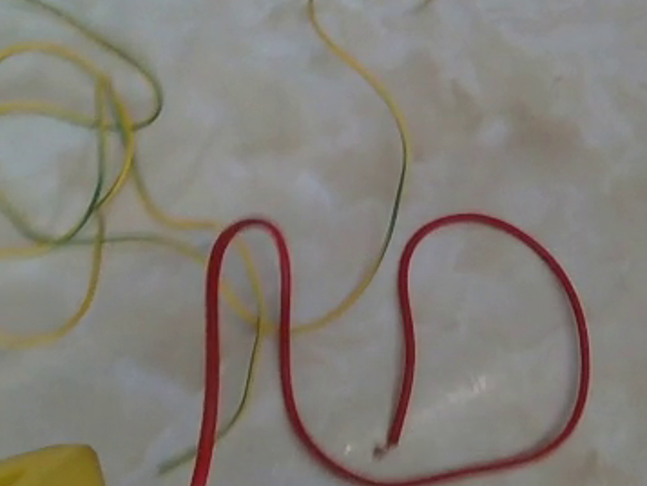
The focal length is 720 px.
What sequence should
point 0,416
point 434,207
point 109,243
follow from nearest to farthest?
point 0,416
point 109,243
point 434,207

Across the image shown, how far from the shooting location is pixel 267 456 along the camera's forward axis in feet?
0.744

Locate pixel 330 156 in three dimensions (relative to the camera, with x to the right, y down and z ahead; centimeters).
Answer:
(0.3, -3.1, 26.0)

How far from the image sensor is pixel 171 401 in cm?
22.4

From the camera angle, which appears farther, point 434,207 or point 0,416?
point 434,207

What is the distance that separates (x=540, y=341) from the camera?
0.262 metres

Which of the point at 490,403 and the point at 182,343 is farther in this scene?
the point at 490,403

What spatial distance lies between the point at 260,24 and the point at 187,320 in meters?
0.113

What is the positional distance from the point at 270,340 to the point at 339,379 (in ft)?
0.087

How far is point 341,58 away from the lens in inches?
10.70

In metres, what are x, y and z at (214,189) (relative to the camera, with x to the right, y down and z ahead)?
(-0.037, -0.018, 0.245)

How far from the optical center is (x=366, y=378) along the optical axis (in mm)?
242

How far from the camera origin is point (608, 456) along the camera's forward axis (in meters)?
0.257

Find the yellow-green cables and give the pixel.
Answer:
[37, 57]

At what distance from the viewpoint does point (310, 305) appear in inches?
9.59

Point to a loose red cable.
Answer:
(582, 330)

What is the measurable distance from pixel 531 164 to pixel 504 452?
113 millimetres

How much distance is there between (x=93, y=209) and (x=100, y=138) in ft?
0.081

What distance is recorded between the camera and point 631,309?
0.907ft
